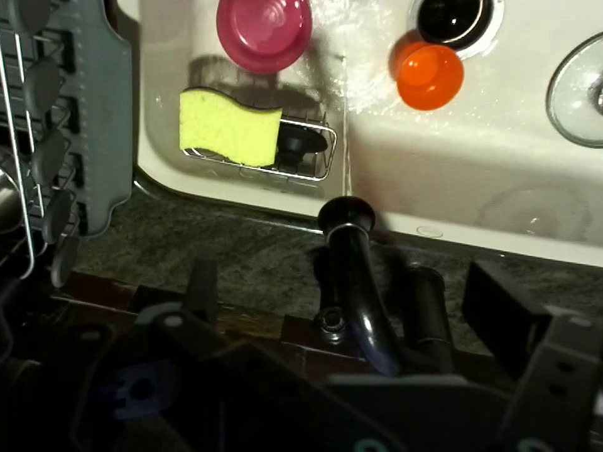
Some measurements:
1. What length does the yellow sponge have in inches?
4.5 inches
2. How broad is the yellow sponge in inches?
2.6 inches
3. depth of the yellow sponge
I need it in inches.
20.6 inches
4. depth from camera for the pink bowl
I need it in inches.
23.3 inches
